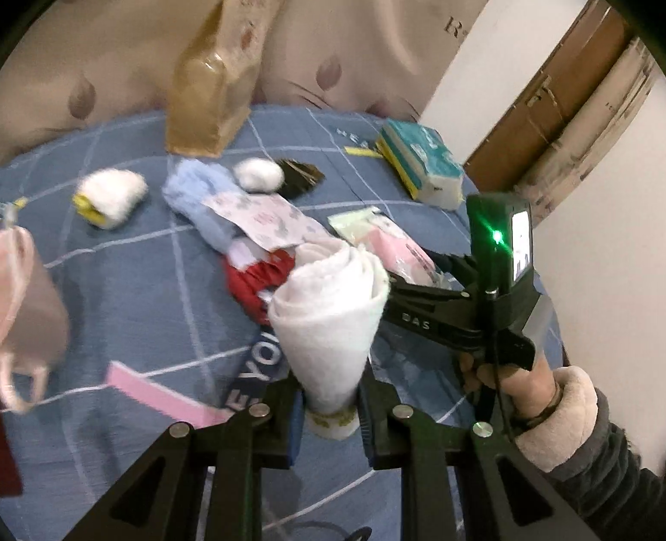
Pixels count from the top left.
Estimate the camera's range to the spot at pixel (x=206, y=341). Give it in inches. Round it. approximately 7 in
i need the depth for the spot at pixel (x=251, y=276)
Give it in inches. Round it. approximately 6 in
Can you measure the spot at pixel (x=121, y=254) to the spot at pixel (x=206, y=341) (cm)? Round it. approximately 11 cm
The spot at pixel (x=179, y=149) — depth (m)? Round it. approximately 0.26 m
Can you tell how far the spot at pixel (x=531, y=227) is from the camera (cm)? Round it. approximately 16 cm
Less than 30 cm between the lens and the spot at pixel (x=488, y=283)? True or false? true
